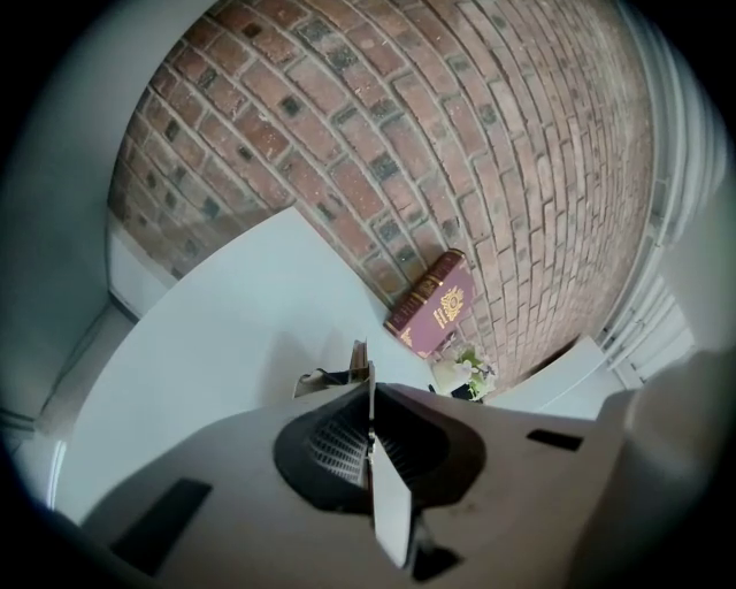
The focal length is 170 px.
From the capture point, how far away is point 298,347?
14.7 centimetres

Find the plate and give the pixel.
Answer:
[359,353]

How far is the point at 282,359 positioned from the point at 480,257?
45.6 cm

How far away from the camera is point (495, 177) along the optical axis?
0.269 m

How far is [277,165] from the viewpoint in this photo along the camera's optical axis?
232 millimetres

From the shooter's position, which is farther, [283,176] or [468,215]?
[468,215]

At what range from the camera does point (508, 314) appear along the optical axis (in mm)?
546

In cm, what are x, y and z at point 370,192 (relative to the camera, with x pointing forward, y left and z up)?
(28.2, -0.2, 18.3)

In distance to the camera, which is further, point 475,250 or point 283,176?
point 475,250

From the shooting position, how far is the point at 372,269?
38.0 centimetres

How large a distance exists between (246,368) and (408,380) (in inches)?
11.60

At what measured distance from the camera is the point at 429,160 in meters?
0.252

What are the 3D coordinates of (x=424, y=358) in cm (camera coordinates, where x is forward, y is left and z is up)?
(39.8, -13.4, -15.5)

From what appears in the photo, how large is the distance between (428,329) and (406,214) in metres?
0.239

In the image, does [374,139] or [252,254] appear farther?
[374,139]

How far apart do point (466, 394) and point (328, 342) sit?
19.61 inches

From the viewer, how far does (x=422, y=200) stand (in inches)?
11.71

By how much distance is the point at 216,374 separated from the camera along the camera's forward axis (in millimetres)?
77
